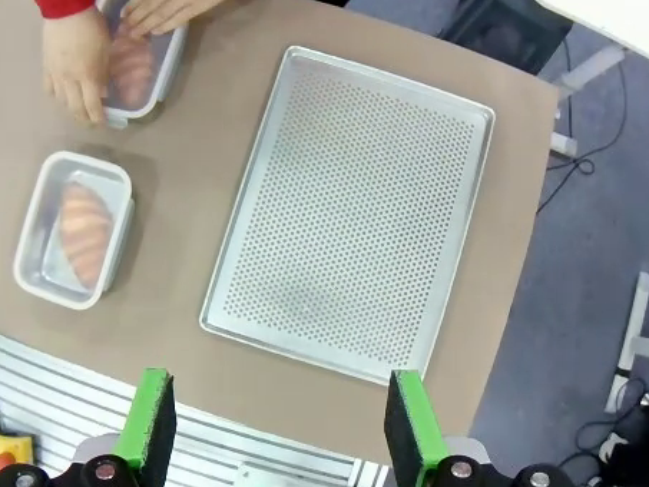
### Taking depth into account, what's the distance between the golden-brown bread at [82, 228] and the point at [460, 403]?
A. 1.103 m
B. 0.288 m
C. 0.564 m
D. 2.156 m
C

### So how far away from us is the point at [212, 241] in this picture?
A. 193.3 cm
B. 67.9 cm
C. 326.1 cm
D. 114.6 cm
B

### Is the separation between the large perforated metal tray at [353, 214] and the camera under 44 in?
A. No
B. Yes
B

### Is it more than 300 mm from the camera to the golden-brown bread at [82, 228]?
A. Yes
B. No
A

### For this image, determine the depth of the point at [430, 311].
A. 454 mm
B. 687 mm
B

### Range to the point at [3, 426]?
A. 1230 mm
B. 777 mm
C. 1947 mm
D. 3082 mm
B

